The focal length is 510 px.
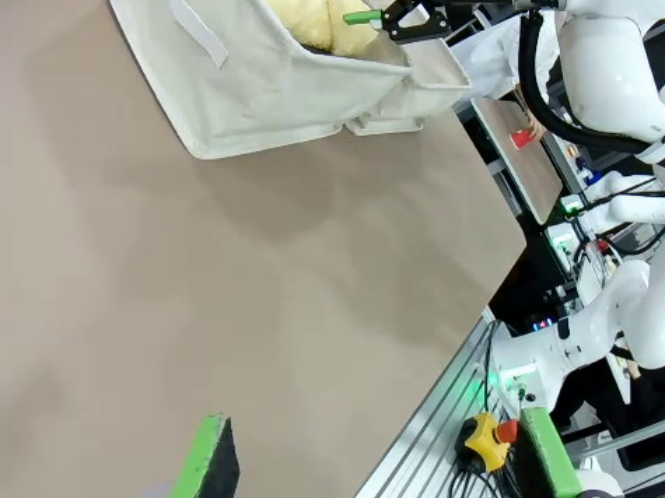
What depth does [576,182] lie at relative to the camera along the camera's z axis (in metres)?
2.97

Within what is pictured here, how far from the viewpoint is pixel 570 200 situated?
8.340ft

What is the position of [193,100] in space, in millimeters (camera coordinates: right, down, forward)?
(-121, -130, 419)

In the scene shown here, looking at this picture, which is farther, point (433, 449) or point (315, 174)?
point (433, 449)

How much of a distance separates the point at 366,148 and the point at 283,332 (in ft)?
1.18

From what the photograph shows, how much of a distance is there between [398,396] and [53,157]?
15.13 inches

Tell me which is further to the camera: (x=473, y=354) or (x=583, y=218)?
(x=583, y=218)

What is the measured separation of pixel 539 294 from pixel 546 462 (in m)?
2.03

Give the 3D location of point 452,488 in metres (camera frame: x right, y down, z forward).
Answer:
(0.189, 0.381, 0.729)

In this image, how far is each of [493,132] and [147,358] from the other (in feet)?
6.32

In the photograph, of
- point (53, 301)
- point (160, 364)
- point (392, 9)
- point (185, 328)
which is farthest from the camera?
point (392, 9)

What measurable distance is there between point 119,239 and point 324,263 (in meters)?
0.22

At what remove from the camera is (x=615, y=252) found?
2.70m

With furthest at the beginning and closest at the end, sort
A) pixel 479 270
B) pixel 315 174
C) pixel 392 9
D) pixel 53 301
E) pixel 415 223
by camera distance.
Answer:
pixel 479 270
pixel 415 223
pixel 315 174
pixel 392 9
pixel 53 301

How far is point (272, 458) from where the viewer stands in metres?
0.35

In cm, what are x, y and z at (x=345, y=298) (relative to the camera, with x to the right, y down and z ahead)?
(1.2, 5.0, 50.7)

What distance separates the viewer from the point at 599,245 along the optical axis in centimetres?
258.1

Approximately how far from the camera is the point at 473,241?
0.86m

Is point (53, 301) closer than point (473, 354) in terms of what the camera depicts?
Yes

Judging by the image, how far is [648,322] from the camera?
0.77m

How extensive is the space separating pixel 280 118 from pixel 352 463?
31.5 centimetres

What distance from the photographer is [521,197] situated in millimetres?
1982

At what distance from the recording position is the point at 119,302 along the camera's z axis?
31.7 centimetres
